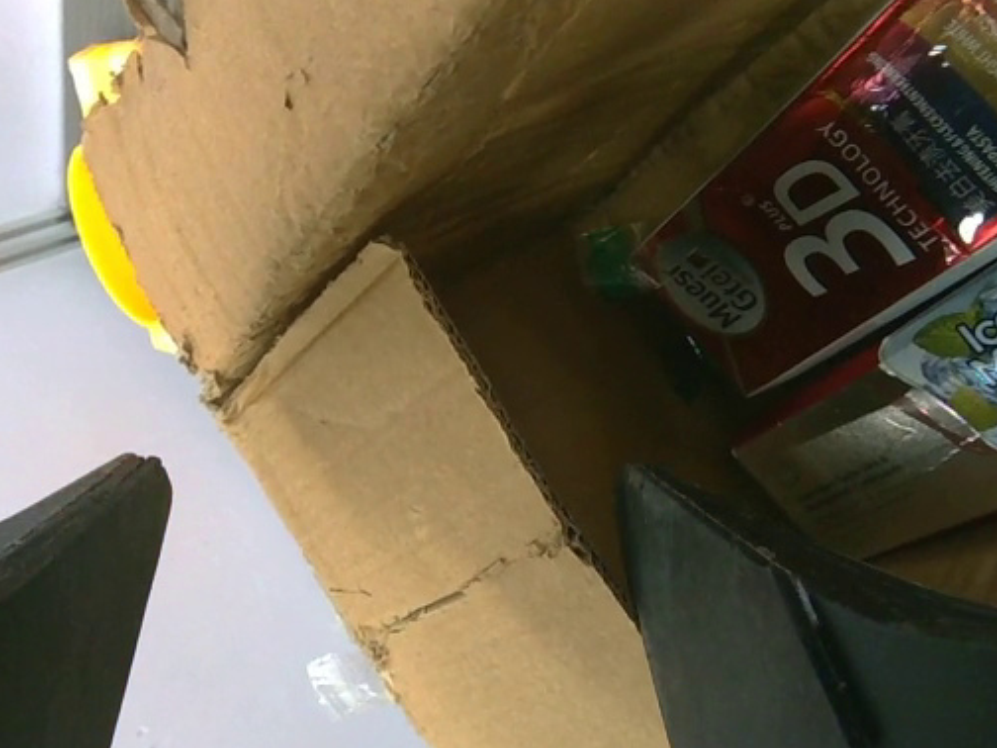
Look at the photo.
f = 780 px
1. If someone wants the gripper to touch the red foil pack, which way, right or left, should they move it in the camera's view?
right
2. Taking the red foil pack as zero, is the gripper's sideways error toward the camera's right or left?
left
